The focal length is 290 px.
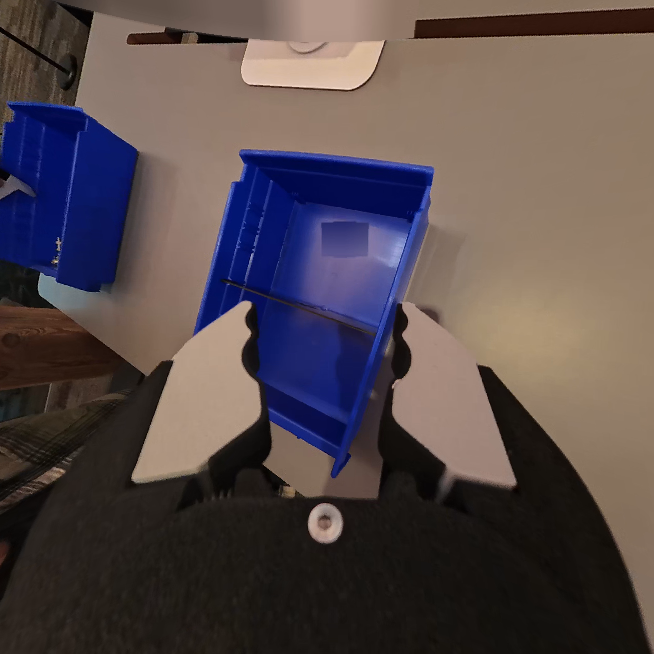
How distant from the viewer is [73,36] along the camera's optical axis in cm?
212.4

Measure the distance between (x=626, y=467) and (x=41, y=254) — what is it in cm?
97.3

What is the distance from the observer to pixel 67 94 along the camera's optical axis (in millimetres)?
2155

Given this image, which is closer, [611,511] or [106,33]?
[611,511]

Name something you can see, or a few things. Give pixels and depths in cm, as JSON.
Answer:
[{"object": "grey table", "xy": [523, 186], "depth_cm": 28.5}]

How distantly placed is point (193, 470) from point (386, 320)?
19.7 cm

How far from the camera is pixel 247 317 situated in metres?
0.112

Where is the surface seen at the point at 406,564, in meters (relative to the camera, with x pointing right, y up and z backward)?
(0.012, -0.037, -0.045)

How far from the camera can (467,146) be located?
1.009ft

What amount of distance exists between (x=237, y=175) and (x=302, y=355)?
298mm

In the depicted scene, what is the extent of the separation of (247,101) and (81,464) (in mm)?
535

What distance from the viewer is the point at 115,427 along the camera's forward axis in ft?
0.228

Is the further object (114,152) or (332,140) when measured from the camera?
(114,152)

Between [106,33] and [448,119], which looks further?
[106,33]

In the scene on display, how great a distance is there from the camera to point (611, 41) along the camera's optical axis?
25.6cm

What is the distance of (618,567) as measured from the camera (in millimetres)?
48

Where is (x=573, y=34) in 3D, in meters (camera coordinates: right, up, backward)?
(0.233, 0.276, -0.268)

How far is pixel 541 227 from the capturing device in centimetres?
27.9
